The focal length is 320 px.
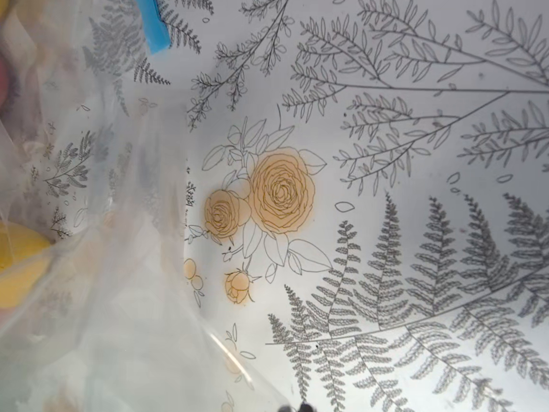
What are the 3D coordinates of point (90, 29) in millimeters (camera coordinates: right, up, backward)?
(-132, 117, -254)

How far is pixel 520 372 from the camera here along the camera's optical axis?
111mm

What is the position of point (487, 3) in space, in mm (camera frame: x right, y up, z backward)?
(78, 68, -121)

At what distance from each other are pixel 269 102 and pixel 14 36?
0.280 meters

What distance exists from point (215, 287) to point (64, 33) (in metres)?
0.225

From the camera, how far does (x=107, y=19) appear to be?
0.242 meters

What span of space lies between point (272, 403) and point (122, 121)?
19.9 cm

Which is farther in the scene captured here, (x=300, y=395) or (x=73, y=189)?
(x=73, y=189)

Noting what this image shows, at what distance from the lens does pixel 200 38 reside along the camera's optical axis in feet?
0.645

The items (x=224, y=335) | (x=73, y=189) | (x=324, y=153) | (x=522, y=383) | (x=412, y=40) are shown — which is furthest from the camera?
(x=73, y=189)

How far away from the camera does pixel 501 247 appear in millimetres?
116

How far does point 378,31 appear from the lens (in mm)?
142

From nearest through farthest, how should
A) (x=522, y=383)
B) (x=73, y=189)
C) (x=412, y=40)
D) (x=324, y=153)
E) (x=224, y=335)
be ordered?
(x=522, y=383)
(x=412, y=40)
(x=324, y=153)
(x=224, y=335)
(x=73, y=189)

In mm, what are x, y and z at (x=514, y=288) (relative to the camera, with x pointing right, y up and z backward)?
(90, -29, -113)

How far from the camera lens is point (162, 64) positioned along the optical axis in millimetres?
214

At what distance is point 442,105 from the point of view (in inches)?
5.04

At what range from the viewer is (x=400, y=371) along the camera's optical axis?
13.5 centimetres

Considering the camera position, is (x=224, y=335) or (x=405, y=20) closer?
(x=405, y=20)

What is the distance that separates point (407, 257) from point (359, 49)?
0.288ft

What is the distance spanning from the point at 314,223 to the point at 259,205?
0.034 meters

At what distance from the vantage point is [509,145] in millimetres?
116

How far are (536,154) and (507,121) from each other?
0.015 metres

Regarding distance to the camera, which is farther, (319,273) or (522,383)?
(319,273)
